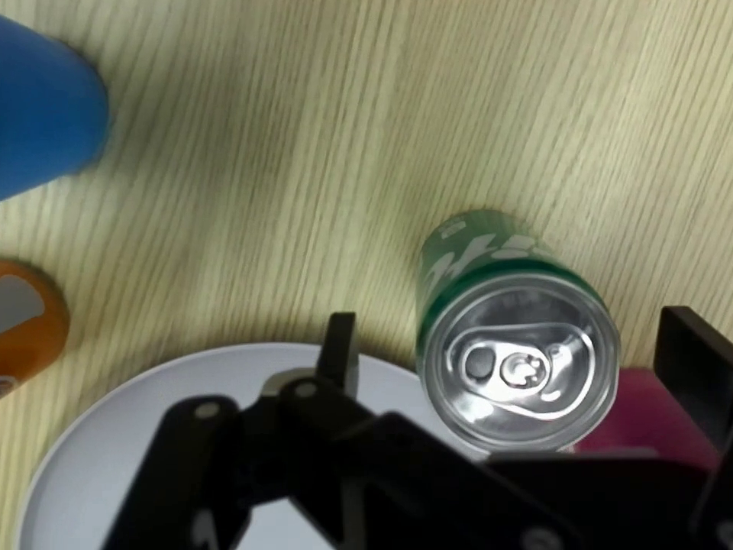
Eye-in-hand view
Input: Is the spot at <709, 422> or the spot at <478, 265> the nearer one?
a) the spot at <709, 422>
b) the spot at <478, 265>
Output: a)
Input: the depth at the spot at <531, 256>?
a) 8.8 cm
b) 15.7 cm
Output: b)
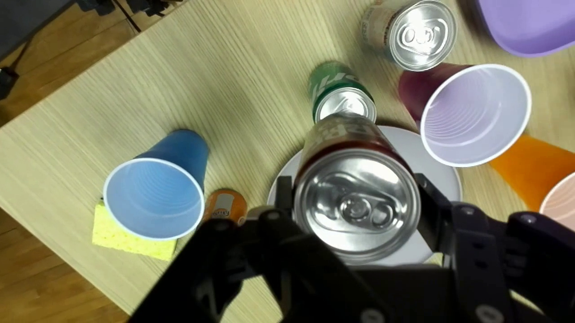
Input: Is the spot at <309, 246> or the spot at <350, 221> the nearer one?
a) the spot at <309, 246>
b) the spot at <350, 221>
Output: a)
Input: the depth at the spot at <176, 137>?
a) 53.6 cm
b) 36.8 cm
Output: b)
